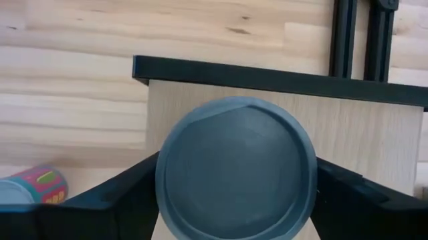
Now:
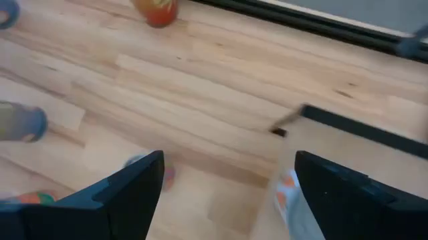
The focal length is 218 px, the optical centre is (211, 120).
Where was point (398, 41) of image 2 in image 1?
out of view
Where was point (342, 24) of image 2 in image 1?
out of view
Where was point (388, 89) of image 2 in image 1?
[283, 16]
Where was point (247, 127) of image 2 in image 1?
[138, 99]
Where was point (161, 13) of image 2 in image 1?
out of view
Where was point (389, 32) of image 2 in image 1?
out of view
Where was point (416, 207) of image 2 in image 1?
on the gripper
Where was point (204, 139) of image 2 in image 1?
[89, 129]
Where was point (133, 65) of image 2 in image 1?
out of view
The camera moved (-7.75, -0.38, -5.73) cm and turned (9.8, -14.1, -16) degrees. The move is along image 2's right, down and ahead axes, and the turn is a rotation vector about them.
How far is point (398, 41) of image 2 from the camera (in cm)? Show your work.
Same point in image 1: out of view, so can't triangulate
Depth by eye ≈ 33.0 cm
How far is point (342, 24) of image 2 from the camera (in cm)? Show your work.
Same point in image 1: out of view, so can't triangulate
Depth by eye ≈ 34.6 cm
